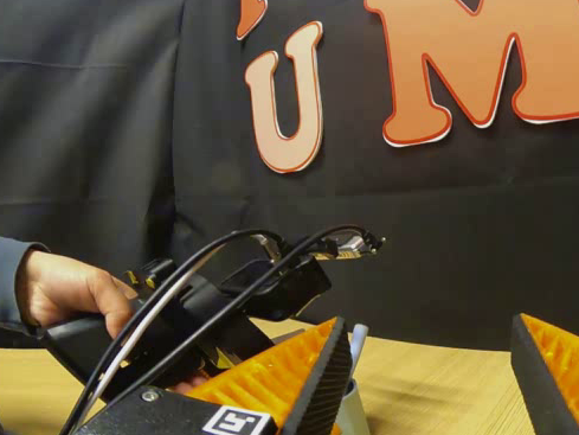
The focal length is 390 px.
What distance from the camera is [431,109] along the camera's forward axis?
1.742ft

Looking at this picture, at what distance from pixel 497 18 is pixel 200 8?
1.02 meters

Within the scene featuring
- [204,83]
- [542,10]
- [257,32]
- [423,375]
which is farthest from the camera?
[204,83]

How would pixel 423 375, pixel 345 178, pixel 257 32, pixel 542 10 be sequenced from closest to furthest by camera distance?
pixel 542 10
pixel 423 375
pixel 345 178
pixel 257 32

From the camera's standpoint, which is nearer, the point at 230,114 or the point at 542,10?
the point at 542,10

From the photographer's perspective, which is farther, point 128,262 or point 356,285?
point 128,262

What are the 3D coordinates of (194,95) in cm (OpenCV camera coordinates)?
(-31.1, -40.6, 112.8)

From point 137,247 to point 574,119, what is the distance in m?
1.21

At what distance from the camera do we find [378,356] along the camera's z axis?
655mm

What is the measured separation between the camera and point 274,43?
0.83 meters

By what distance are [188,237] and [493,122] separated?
0.96 metres

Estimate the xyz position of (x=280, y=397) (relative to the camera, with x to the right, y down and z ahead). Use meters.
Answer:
(-0.006, 0.055, 0.096)

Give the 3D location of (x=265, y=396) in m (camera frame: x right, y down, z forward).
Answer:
(-0.010, 0.055, 0.097)

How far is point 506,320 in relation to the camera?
1.667 feet

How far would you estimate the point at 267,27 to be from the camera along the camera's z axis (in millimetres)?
851

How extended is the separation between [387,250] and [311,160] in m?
0.26

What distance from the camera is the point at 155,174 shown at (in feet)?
3.94

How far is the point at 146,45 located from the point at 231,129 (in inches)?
21.54

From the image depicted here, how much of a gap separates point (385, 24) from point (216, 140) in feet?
2.15

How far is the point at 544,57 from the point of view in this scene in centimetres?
37.0

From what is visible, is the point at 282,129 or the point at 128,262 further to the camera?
the point at 128,262

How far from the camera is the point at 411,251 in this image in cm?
62.0

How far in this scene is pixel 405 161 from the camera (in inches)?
23.37
